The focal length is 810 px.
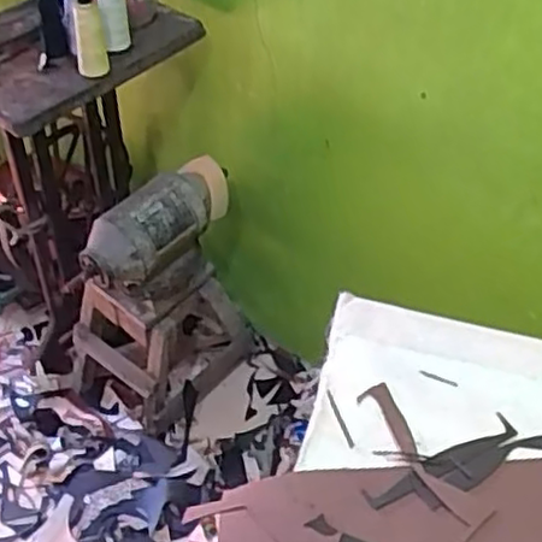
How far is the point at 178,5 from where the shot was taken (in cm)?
136.7

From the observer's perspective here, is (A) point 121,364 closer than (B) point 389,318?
No

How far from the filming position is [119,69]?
130.1 cm

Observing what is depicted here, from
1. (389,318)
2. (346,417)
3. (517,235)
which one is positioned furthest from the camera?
(517,235)

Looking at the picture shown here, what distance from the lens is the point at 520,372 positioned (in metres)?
0.797

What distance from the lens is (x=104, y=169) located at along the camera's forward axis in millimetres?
1714

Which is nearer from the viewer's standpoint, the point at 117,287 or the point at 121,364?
the point at 117,287

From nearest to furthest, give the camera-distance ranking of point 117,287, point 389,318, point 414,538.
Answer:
point 414,538, point 389,318, point 117,287

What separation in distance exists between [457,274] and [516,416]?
0.550 m

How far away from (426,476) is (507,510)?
0.233ft

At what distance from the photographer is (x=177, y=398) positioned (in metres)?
1.638

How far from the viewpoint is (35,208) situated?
5.274ft

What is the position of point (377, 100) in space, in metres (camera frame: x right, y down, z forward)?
(0.167, -0.268, 1.290)

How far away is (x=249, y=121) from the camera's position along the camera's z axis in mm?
1535

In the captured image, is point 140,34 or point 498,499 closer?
point 498,499

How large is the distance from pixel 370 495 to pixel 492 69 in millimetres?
649

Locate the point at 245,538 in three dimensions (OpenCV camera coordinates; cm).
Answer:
(-2.2, 22.5, 67.1)

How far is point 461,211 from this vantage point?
125.1cm

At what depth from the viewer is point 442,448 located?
73.9cm

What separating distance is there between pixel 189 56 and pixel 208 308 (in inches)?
18.73

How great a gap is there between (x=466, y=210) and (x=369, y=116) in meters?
0.224

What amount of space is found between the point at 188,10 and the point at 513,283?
0.695 metres

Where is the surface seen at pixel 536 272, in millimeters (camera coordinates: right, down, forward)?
(387, 3, 1206)
